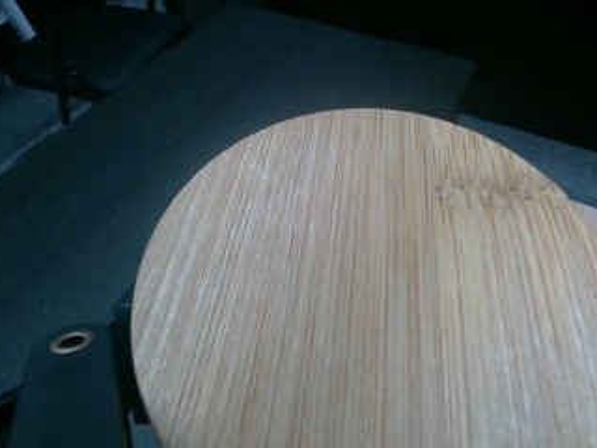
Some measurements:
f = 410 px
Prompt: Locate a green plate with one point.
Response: This image doesn't seem to have a green plate in it.

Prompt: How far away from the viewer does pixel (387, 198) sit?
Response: The depth is 7.8 cm.

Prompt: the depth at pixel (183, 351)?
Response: About 6.6 cm from the camera.

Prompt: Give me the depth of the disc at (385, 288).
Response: Depth: 6.8 cm.

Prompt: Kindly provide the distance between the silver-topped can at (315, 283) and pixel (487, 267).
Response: There isn't a silver-topped can in this view.

